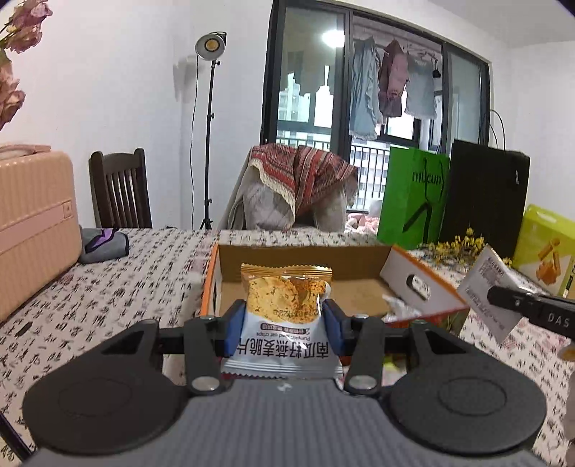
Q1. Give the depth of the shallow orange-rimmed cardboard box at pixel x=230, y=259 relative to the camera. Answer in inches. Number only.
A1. 17.4

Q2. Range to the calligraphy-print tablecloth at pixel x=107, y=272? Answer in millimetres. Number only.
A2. 436

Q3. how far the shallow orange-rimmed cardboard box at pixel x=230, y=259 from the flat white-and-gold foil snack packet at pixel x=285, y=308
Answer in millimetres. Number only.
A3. 315

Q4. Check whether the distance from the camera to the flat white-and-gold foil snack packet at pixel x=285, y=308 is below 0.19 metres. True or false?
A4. True.

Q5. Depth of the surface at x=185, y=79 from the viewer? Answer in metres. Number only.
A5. 1.529

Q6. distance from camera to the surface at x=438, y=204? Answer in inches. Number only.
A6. 25.9

